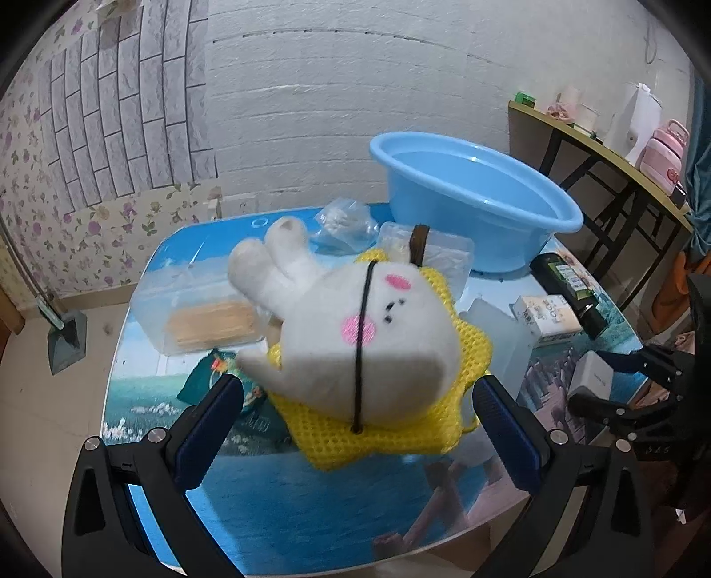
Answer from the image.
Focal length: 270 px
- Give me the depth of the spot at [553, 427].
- Estimated at 152 millimetres.
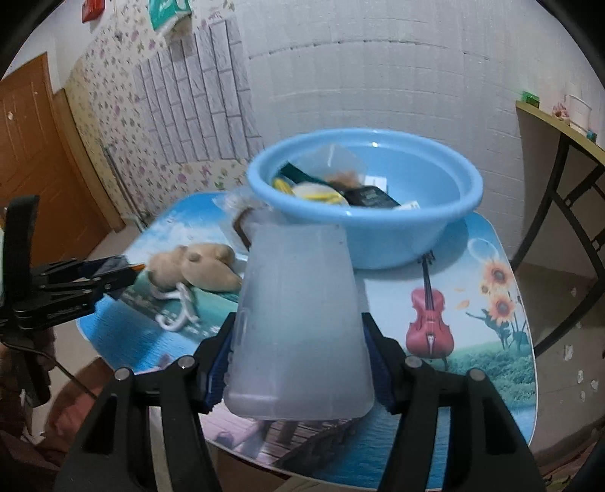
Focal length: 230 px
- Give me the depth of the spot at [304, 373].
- Estimated at 86 millimetres.
